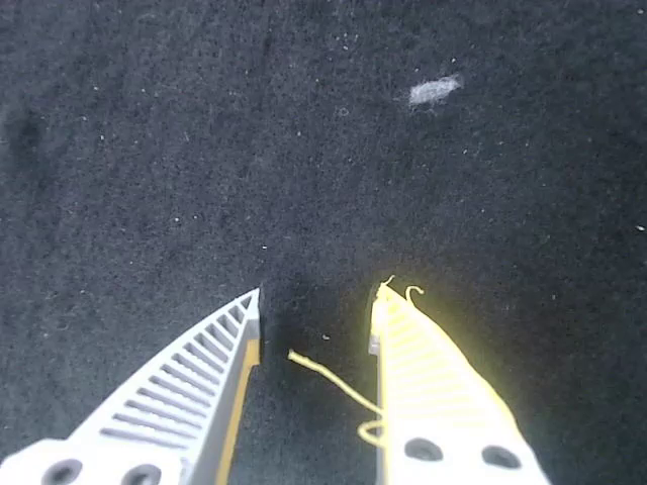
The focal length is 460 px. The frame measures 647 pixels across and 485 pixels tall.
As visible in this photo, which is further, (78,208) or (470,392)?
(78,208)

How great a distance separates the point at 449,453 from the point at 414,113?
0.319 ft

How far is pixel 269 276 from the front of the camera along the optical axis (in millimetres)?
139

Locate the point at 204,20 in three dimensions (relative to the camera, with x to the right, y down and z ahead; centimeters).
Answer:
(-3.3, -6.9, 14.8)

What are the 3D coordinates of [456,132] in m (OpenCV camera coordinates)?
(0.043, -0.030, 0.136)

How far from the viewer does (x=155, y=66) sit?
5.84 inches

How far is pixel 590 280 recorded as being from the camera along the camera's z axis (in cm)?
12.9

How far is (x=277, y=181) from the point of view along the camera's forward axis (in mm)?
141

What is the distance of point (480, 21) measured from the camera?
138mm

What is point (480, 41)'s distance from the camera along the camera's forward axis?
137 mm

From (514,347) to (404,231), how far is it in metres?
0.044

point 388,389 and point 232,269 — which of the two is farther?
point 232,269

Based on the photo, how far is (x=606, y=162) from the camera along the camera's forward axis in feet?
0.429

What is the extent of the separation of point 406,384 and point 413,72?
93 mm

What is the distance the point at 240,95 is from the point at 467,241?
0.082 m

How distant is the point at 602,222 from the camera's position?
0.130 meters

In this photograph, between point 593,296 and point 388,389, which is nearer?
point 388,389

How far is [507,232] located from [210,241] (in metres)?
0.088

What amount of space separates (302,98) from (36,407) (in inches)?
5.01

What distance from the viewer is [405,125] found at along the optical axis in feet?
0.452

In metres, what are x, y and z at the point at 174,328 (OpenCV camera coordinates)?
(-0.041, 0.028, 0.141)
